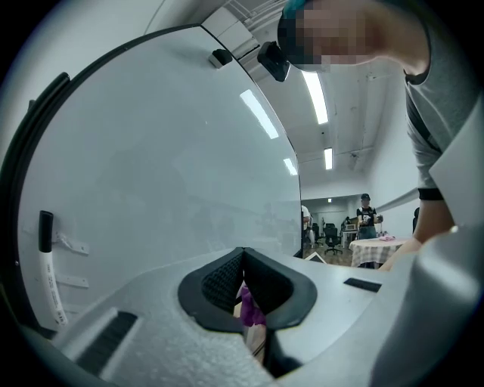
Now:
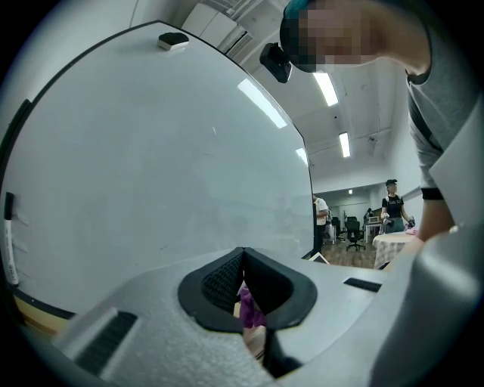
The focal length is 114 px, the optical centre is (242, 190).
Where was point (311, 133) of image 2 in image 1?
[299, 145]
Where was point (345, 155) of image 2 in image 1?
[327, 167]
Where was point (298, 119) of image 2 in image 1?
[289, 131]
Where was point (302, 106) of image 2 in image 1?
[295, 120]
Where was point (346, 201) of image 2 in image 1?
[325, 209]
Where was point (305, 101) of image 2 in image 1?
[297, 116]
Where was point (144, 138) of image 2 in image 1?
[219, 162]
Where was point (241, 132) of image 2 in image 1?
[265, 157]
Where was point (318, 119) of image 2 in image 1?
[307, 133]
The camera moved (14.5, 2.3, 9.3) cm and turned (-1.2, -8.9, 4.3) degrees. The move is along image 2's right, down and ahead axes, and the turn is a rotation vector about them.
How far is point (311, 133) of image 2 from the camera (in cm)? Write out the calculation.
Same point in image 1: (299, 145)
Lens distortion: too large to triangulate
Depth by eye ~ 283.1 cm
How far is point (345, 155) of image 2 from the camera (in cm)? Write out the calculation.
Same point in image 1: (327, 167)
Lens distortion: too large to triangulate
Depth by eye ~ 249.7 cm
